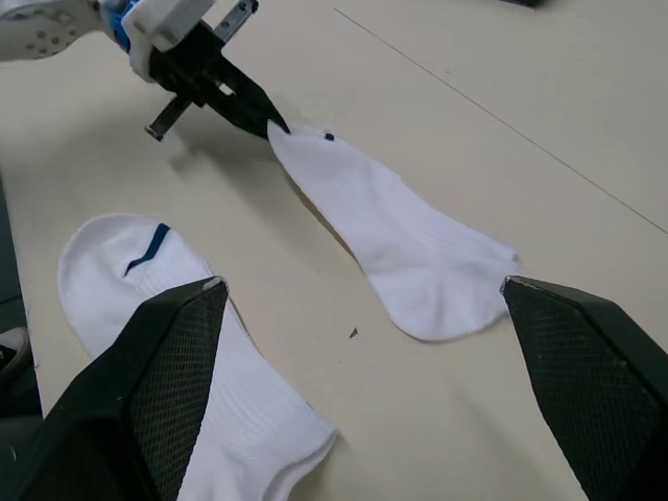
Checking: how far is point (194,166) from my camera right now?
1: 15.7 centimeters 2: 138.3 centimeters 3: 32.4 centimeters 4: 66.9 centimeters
3
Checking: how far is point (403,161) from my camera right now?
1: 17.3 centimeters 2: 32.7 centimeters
2
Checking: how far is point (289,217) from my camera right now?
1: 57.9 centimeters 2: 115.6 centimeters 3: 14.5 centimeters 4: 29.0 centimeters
4
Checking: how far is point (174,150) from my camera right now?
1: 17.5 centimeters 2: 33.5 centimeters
2
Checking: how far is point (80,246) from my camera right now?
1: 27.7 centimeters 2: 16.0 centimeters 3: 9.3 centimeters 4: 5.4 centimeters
1
